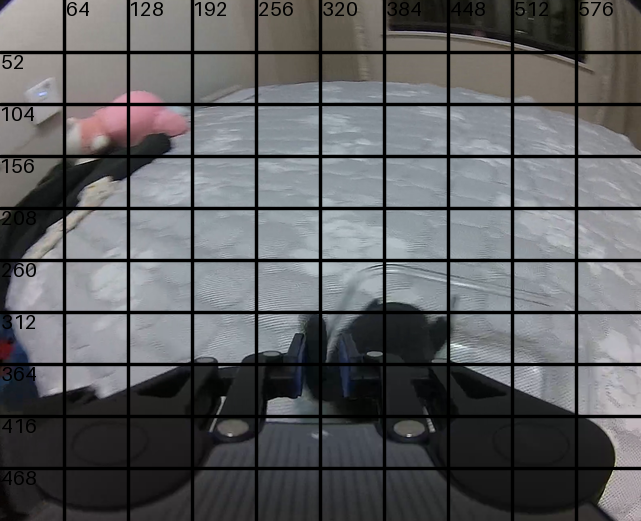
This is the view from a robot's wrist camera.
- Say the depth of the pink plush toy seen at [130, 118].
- 79.3 cm
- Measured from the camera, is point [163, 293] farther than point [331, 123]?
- no
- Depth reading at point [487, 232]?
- 32.2 cm
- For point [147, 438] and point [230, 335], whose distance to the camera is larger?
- point [230, 335]
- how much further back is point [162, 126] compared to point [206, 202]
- 38.3 cm
